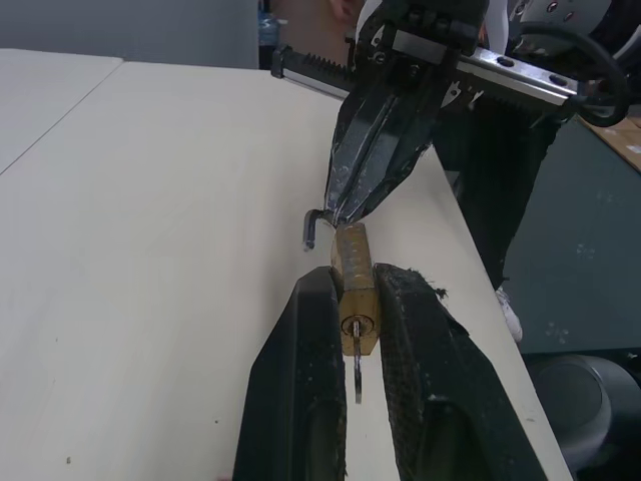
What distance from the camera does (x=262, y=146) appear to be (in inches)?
14.96

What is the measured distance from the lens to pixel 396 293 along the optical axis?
0.082 meters

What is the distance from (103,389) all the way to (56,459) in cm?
3.4

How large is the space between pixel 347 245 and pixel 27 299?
8.78 inches

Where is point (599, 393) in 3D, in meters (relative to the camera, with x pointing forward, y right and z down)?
(0.323, 0.230, 0.126)

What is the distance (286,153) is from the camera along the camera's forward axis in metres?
0.374

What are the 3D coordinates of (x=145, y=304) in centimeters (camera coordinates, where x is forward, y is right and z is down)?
(23.6, -10.5, 3.7)

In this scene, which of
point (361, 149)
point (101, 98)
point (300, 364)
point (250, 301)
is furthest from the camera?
point (101, 98)

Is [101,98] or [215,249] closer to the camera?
[215,249]

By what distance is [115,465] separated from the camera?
17.3cm

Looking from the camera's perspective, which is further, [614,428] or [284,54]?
[614,428]

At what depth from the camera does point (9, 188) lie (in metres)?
0.306

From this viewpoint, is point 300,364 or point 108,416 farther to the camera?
point 108,416

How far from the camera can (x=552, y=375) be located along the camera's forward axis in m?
0.359

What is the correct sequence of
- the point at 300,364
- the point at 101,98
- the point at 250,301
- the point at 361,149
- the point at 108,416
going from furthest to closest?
the point at 101,98
the point at 250,301
the point at 108,416
the point at 361,149
the point at 300,364

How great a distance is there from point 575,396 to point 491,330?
16.4 centimetres

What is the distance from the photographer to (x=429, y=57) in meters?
0.148

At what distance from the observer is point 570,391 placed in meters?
0.341

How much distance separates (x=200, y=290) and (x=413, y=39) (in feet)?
0.597

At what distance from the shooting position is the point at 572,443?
32.2 cm

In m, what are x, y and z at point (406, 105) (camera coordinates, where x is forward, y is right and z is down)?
(0.138, 0.030, -0.048)

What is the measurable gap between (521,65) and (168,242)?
232 mm

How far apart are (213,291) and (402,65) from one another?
169 mm
